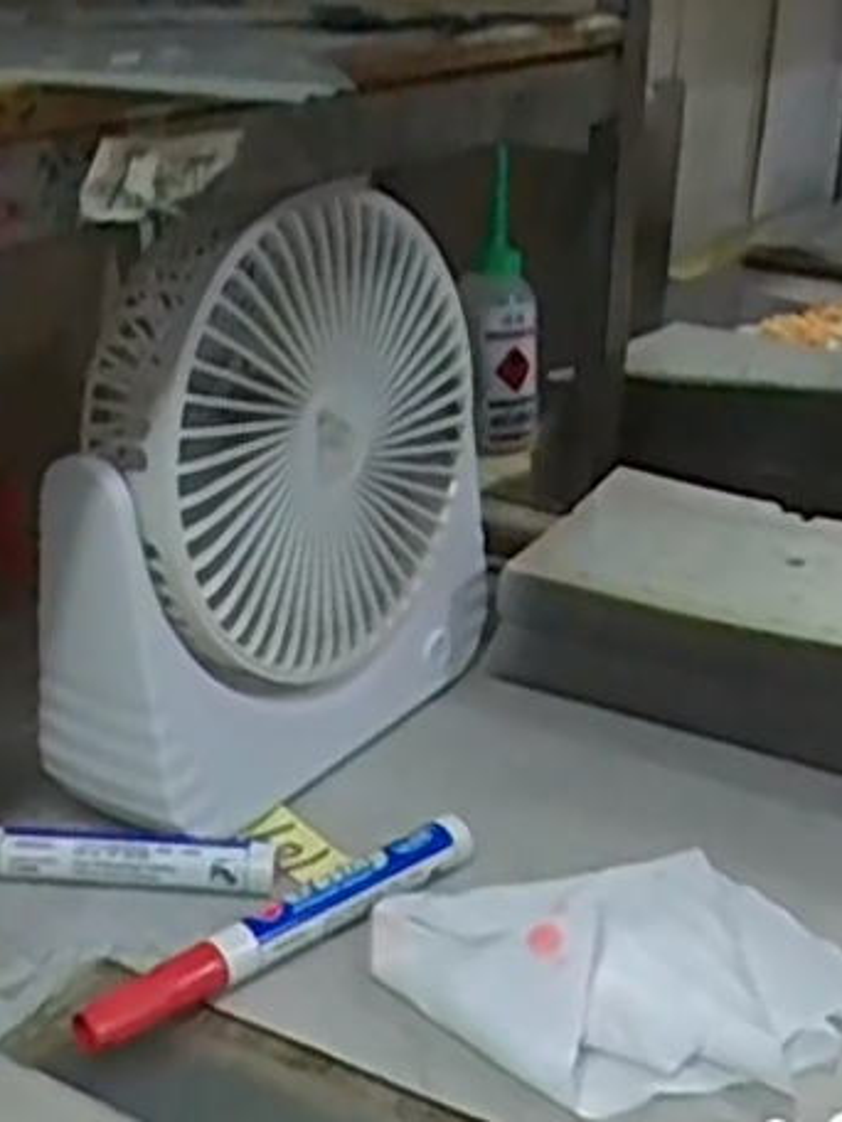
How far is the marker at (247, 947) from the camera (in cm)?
45.8
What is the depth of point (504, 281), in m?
0.84
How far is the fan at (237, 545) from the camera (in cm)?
53.4
